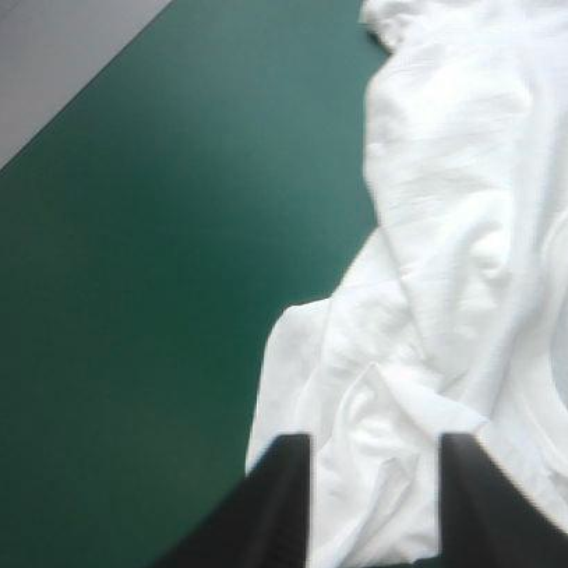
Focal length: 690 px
- Give the lateral move that would center the gripper on the T-shirt at (532, 208). Answer in mm. No need to be exact. Write numbers in words.
- Right by ninety-eight millimetres.
- remaining fingertip advance to the T-shirt at (532, 208)? Answer in mm. No need to be exact. Write numbers in words.
- Three hundred eight millimetres.
